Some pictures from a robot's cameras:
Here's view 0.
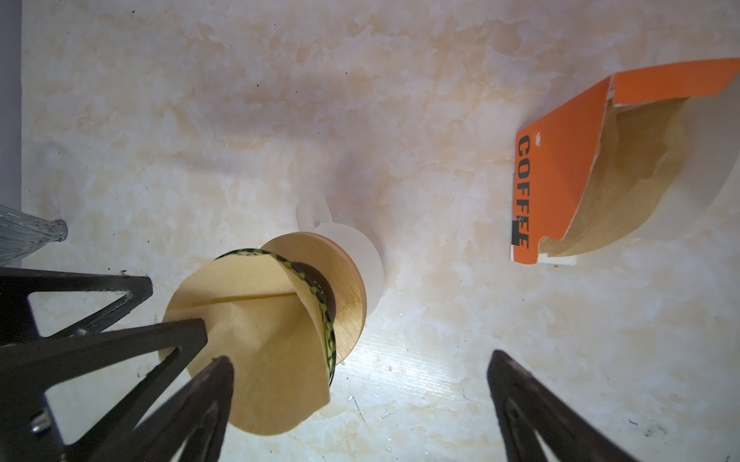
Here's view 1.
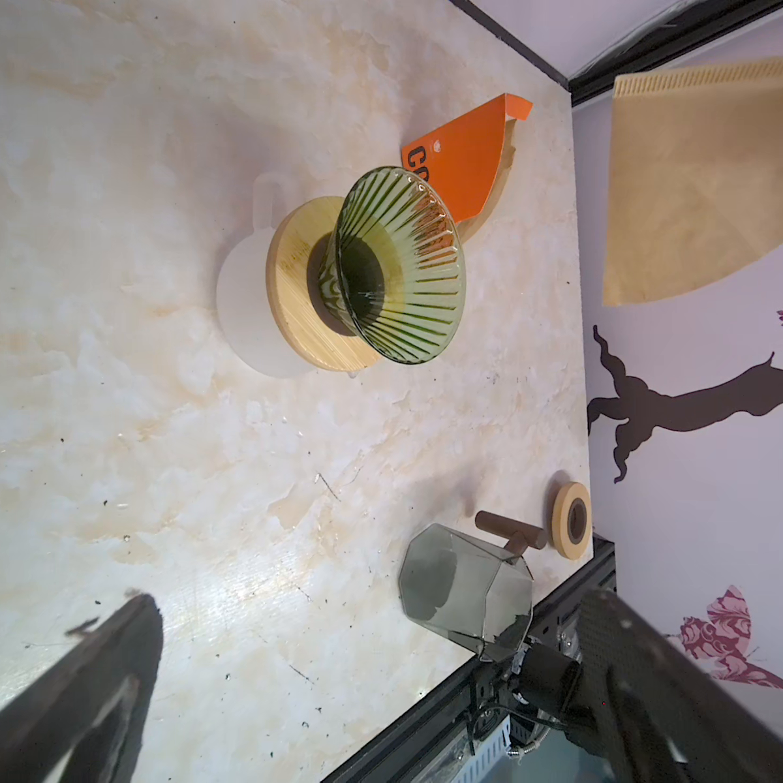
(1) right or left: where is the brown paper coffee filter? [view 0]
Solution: Left.
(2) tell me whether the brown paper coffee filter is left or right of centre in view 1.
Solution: Right.
